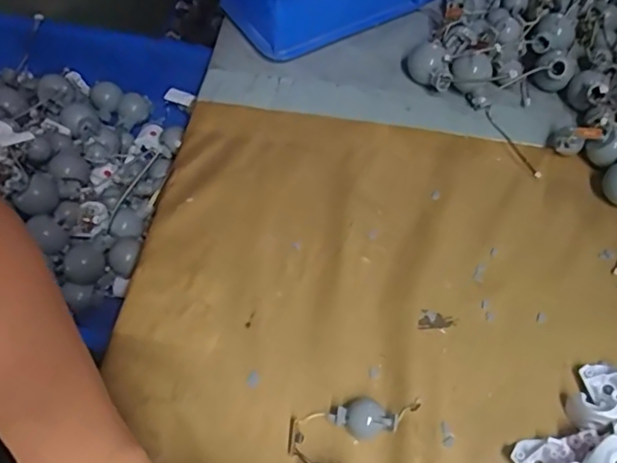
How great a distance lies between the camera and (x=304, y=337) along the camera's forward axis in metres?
0.416

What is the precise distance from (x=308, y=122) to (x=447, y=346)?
0.796 feet

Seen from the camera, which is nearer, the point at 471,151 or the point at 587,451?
the point at 587,451

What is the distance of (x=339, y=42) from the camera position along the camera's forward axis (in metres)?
0.592

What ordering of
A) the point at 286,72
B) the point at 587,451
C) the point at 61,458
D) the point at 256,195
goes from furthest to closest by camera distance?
the point at 286,72 → the point at 256,195 → the point at 587,451 → the point at 61,458

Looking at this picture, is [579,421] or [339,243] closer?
[579,421]

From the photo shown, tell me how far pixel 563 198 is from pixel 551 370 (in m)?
0.162

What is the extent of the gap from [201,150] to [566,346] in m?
0.336

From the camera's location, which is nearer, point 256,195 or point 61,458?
point 61,458

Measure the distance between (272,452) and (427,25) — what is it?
0.468m

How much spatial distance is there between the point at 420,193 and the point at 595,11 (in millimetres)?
321

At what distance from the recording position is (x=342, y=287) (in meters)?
0.439

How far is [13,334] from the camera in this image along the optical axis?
0.313 meters

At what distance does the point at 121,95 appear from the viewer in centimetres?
74.3

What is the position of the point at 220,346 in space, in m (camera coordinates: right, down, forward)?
(-0.059, 0.079, 0.412)

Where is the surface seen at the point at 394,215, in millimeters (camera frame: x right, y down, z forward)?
(69, -13, 469)

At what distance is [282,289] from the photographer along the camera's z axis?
1.445ft

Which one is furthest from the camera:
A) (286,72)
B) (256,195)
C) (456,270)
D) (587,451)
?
(286,72)

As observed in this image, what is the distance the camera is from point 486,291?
431mm

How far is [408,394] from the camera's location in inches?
15.14

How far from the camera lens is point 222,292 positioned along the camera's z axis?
43.7 cm

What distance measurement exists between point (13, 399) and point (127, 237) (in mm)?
308

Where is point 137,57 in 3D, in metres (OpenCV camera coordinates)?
(-0.203, -0.210, 0.743)
